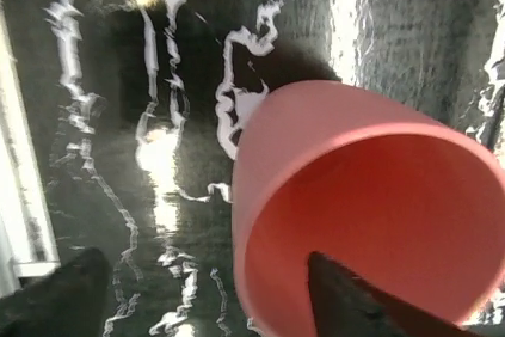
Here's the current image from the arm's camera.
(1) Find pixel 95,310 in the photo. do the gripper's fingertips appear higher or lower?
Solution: higher
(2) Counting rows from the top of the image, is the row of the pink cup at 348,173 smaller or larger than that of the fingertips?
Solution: smaller
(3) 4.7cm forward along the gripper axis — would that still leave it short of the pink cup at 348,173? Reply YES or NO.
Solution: YES
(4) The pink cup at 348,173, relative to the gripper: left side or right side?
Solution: right
